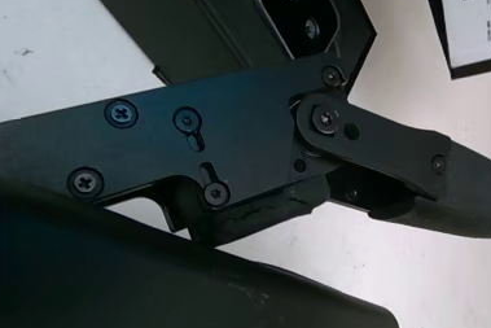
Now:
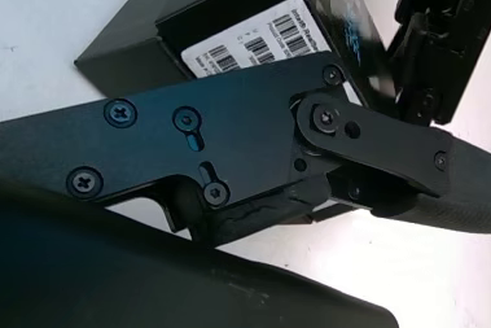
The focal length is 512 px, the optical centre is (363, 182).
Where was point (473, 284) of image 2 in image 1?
[474, 280]
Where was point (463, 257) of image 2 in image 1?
[464, 252]
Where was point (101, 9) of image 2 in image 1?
out of view
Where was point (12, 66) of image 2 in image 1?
out of view
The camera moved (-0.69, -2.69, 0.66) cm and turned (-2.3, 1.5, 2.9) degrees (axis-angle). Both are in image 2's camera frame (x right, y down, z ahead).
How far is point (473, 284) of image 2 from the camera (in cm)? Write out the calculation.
In image 1: (474, 280)
Lens distortion: small
Without the rotation = (474, 280) rotated by (2.3, -1.5, -2.9) degrees = (464, 253)
Disparity in y = 253 − 284 = -31 px
Pixels from centre = 253 − 182 = 71 px
Depth = (focal length × move down − pixels from centre × move ahead) / disparity = (512 × (-2.69) − 71 × 0.66) / (-31) = (-1377.28 − 46.86) / (-31) = -1424.14 / (-31) = 45.9 cm
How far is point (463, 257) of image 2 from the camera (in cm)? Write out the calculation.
In image 1: (464, 252)
Lens distortion: small
Without the rotation = (464, 252) rotated by (2.3, -1.5, -2.9) degrees = (453, 226)
Disparity in y = 226 − 257 = -31 px
Pixels from centre = 226 − 182 = 44 px
Depth = (focal length × move down − pixels from centre × move ahead) / disparity = (512 × (-2.69) − 44 × 0.66) / (-31) = (-1377.28 − 29.04) / (-31) = -1406.32 / (-31) = 45.4 cm
